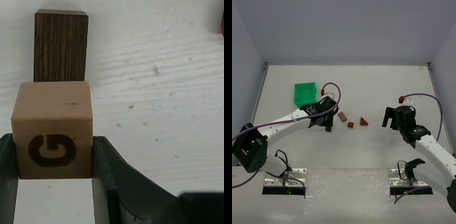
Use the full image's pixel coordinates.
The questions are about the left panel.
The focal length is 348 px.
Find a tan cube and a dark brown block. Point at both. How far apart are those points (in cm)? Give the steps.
Tan cube: at (53, 131), depth ≈ 13.0 cm
Dark brown block: at (60, 44), depth ≈ 19.4 cm
Offset across the image ≈ 4.3 cm
Depth offset = 19.4 − 13.0 = 6.4 cm
Distance = √(offset across the image² + depth offset²) = √(4.3² + 6.4²) = 7.7 cm
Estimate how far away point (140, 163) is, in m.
0.252
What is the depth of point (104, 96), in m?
0.235
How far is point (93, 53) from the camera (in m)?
0.226
